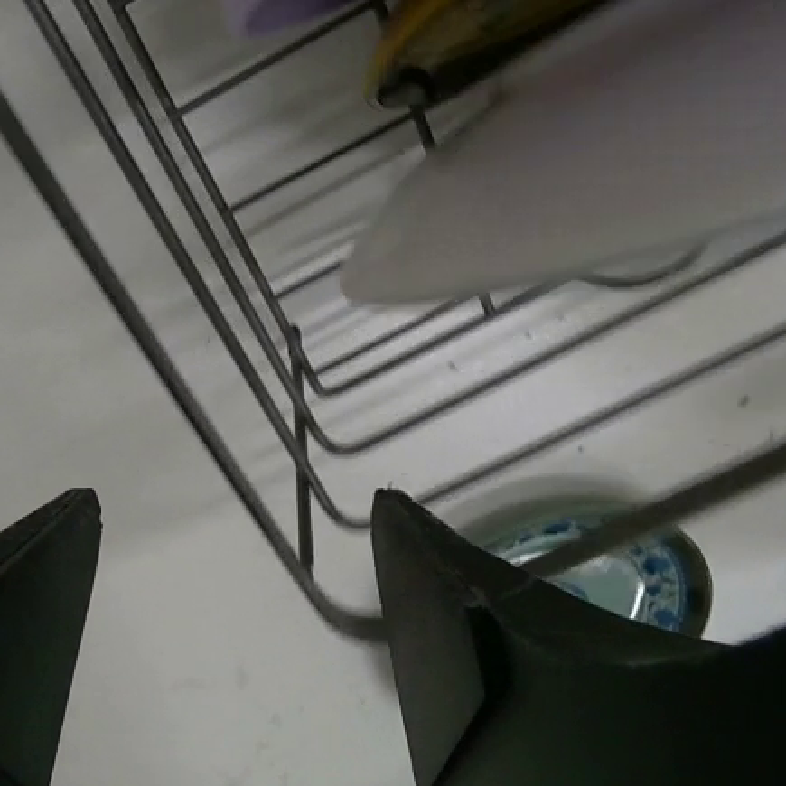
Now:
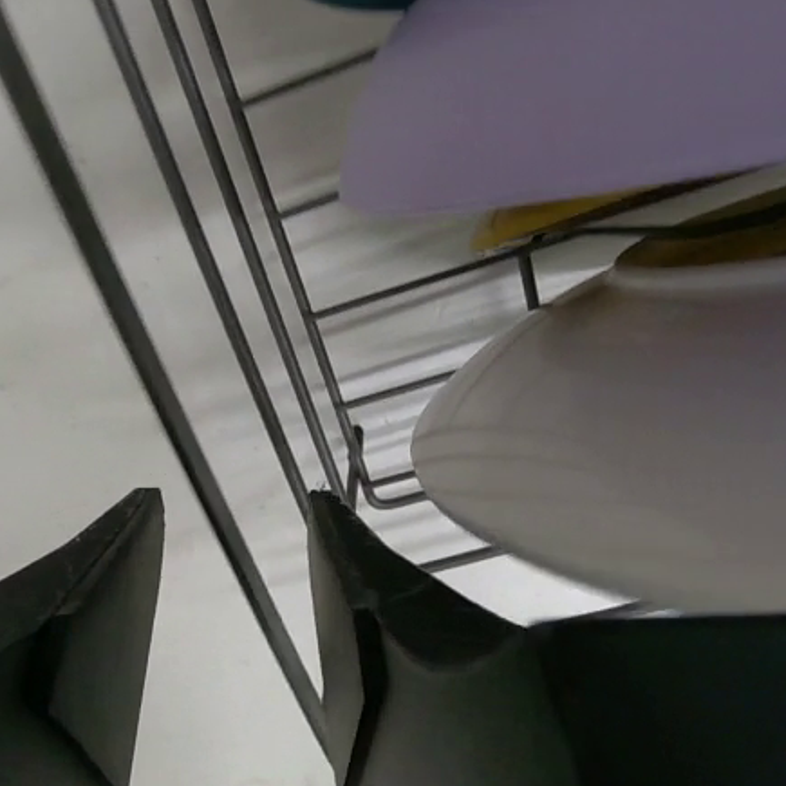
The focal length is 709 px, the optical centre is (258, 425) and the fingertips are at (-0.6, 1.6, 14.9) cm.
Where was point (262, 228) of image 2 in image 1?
[169, 133]
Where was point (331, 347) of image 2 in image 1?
[253, 244]
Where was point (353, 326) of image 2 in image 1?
[270, 223]
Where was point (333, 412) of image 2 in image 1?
[268, 311]
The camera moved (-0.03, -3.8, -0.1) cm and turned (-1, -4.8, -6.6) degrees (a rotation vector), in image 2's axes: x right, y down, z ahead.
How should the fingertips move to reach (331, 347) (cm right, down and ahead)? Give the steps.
Match in image 1: (253, 244)
Lens distortion: small
With the camera's turn undone = (253, 244) rotated by (1, 4.8, 6.6) degrees = (334, 234)
Disparity in y = 234 - 347 = -113 px
Pixels from centre = 234 - 425 = -191 px
Depth = (focal length * move down - pixels from centre * move ahead) / disparity = (709 * (-3.8) - (-191) * (-0.1)) / (-113) = (-2694.2 - 19.1) / (-113) = -2713.3 / (-113) = 24.0 cm
Right of the camera = (x - centre x) * depth / focal length = (331 - 258) * 24.0 / 709 = 2.5 cm
Down from the camera = (y - centre y) * depth / focal length = (347 - 425) * 24.0 / 709 = -2.6 cm
Offset = (right, down, depth) - fingertips = (2.5, -2.6, 24.0) - (-0.6, 1.6, 14.9) = (3.1, -4.2, 9.1) cm
Between the fingers? no
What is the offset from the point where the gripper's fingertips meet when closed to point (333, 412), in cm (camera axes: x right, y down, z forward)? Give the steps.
Match in image 1: (268, 311)
Lens distortion: small
With the camera's turn undone = (268, 311) rotated by (1, 4.8, 6.6) degrees = (342, 303)
Disparity in y = 303 - 412 = -109 px
Pixels from centre = 303 - 425 = -122 px
Depth = (focal length * move down - pixels from centre * move ahead) / disparity = (709 * (-3.8) - (-122) * (-0.1)) / (-109) = (-2694.2 - 12.2) / (-109) = -2706.4 / (-109) = 24.8 cm
Right of the camera = (x - centre x) * depth / focal length = (333 - 258) * 24.8 / 709 = 2.6 cm
Down from the camera = (y - centre y) * depth / focal length = (412 - 425) * 24.8 / 709 = -0.5 cm
Offset = (right, down, depth) - fingertips = (2.6, -0.5, 24.8) - (-0.6, 1.6, 14.9) = (3.2, -2.1, 9.9) cm
Between the fingers? no
